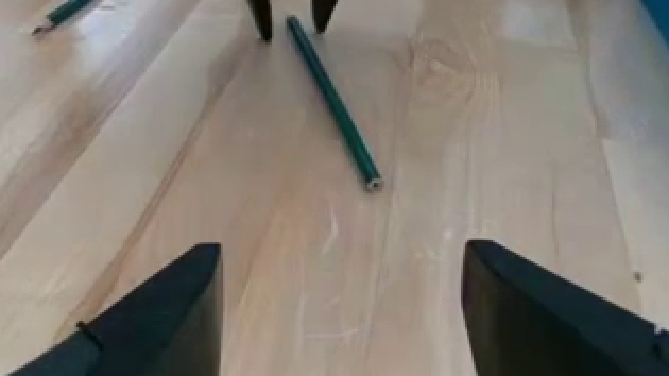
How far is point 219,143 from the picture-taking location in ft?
1.031

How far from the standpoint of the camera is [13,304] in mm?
234

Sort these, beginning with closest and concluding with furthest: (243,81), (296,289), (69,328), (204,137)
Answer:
(69,328) → (296,289) → (204,137) → (243,81)

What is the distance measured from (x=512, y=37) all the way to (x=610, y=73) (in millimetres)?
59

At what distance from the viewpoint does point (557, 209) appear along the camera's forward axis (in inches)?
11.59

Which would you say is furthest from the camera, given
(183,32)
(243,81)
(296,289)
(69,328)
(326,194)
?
(183,32)

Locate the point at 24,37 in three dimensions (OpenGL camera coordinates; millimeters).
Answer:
(-180, 87, -382)

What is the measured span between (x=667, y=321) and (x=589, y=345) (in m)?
0.201

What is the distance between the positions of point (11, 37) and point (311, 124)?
19.1 cm

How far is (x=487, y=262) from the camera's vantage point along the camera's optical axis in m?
0.099

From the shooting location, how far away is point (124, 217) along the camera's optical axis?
0.893 ft

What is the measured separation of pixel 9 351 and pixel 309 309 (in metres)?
0.101

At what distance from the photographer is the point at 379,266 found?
0.262m

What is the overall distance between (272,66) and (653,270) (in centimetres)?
20.6

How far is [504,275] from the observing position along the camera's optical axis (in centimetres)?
9.4

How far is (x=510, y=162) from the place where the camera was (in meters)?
0.319

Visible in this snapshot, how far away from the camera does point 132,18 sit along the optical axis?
1.329ft

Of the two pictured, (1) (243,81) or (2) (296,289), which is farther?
(1) (243,81)

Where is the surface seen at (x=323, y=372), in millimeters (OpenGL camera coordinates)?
(-4, -59, -225)

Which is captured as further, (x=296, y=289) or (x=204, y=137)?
(x=204, y=137)

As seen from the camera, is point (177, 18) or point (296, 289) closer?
point (296, 289)

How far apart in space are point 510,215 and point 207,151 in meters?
0.134

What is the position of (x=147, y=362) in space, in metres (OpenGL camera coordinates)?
(-0.018, -0.017, -0.067)
